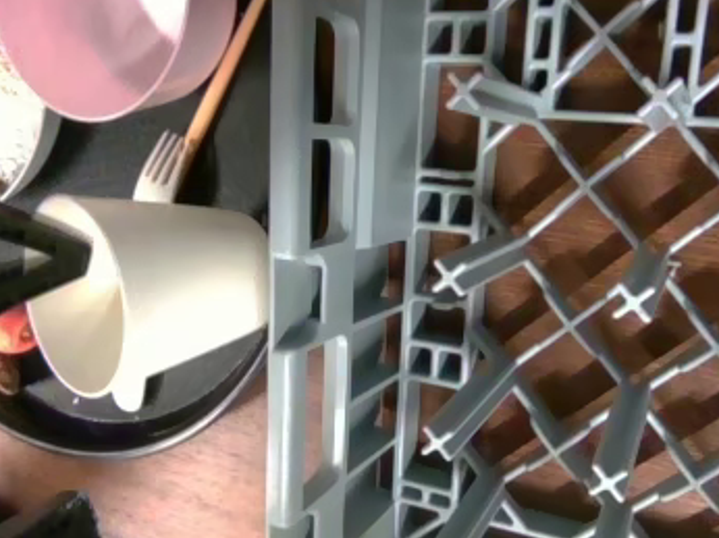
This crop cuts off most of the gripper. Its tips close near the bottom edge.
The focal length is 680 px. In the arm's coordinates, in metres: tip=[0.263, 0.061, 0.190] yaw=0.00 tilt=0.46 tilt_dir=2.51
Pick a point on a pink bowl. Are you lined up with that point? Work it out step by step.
Pink bowl: pixel (98, 5)
Going straight down, the gripper lands at: (592, 304)
Error right in the picture ≈ -0.251 m
Error up in the picture ≈ 0.133 m
Picture right, in the arm's axes = (cos(yaw), sin(yaw)) = (cos(0.00), sin(0.00)) = (1.000, 0.000)
Picture up, in the arm's axes = (-sin(yaw), cos(yaw)) = (0.000, 1.000)
Move = error right × picture right + error up × picture up = -0.251 × (1.000, 0.000) + 0.133 × (0.000, 1.000) = (-0.251, 0.133) m
Target = tip + move = (0.263, 0.061) + (-0.251, 0.133) = (0.012, 0.194) m
Distance to move = √((-0.251)² + 0.133²) = 0.284 m
Lined up (within 0.02 m)? 0.284 ≥ 0.02, so no
